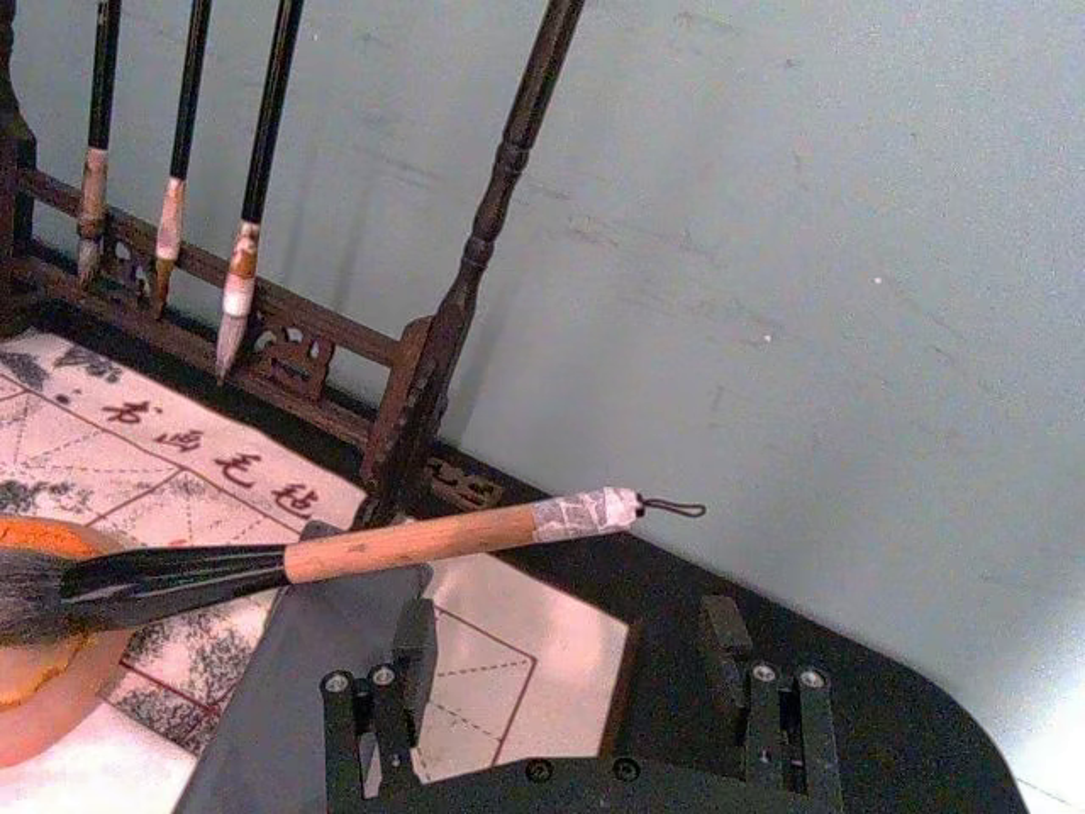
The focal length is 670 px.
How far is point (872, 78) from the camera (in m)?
0.325
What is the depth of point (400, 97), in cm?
39.3
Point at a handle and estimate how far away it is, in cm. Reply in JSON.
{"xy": [607, 509], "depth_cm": 21.0}
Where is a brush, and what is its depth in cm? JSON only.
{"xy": [239, 289], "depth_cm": 30.3}
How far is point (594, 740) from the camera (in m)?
0.288
